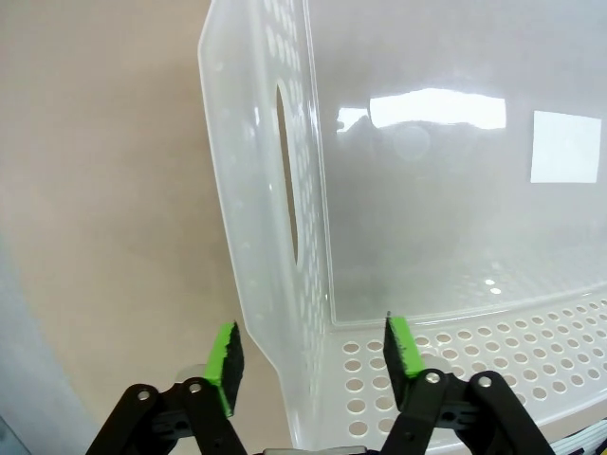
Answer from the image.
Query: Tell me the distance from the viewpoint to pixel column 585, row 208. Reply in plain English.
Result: I'd say 14.3 cm.
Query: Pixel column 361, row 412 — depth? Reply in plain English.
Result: It's 12.8 cm away.
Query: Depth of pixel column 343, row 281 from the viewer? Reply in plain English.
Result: It's 16.6 cm away.
